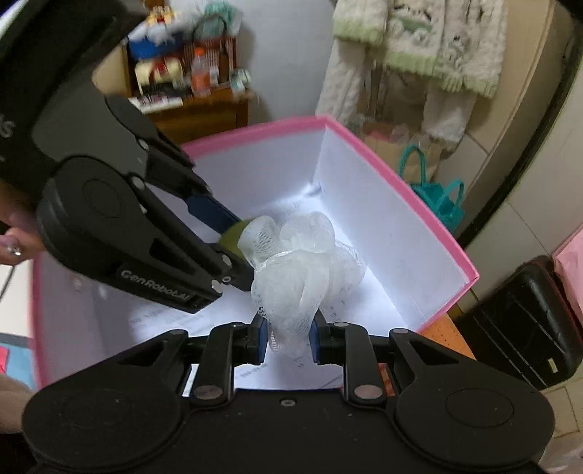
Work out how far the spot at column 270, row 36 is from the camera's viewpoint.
35.7 inches.
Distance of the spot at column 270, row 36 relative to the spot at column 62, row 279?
48.1 inches.
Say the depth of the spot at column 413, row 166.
32.8 inches.
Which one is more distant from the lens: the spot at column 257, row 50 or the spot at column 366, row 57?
The spot at column 257, row 50.
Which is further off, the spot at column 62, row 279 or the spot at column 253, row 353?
The spot at column 62, row 279.
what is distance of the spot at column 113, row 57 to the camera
25.3 inches.
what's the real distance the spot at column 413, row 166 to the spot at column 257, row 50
32.7 inches.
